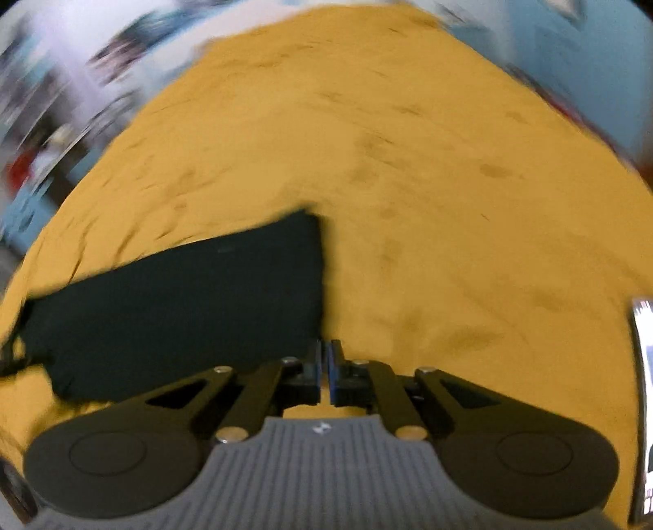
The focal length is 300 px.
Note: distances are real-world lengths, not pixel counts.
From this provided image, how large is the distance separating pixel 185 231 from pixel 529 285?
0.421m

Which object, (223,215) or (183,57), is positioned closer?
(223,215)

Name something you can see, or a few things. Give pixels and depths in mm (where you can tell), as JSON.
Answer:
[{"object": "bedspread", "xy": [449, 204], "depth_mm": 248}, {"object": "pants", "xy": [184, 306]}]

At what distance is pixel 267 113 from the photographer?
1.972ft

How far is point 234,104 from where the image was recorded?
2.549 ft

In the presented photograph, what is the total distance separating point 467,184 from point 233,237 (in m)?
0.258

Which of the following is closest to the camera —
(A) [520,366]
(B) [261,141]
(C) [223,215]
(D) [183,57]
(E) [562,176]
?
(A) [520,366]

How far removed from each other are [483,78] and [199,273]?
23.93 inches

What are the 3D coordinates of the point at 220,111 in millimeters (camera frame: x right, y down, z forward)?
(-304, -481, 782)

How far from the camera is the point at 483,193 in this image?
24.0 cm

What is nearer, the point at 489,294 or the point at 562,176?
the point at 489,294

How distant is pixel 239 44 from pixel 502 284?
5.022 feet

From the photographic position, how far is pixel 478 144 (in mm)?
291

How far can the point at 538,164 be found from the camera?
9.38 inches

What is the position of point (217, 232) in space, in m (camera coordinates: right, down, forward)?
(-0.134, -0.051, 0.373)

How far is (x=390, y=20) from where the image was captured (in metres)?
0.876

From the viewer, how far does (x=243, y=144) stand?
0.527 metres

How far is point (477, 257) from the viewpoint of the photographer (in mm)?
202
